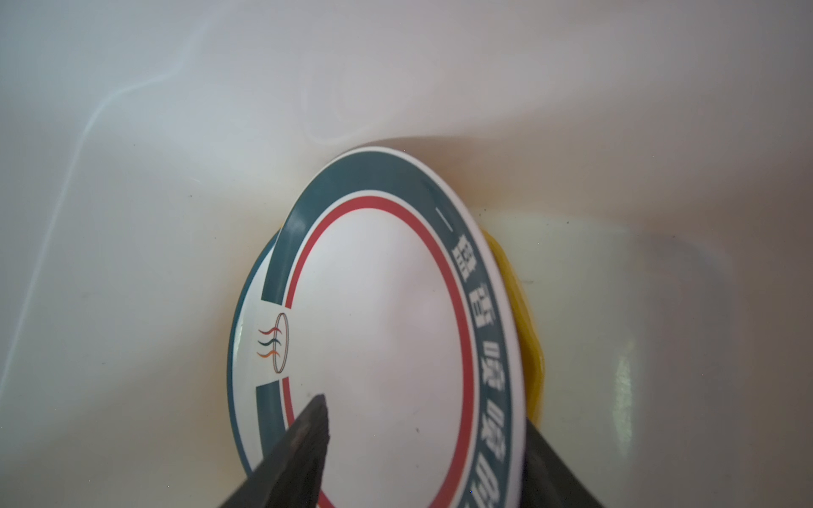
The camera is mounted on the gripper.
lateral gap from the fingertips to the plate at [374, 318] (meters; count right as positive) ... -0.017
depth at the plate (meters) ... 0.136
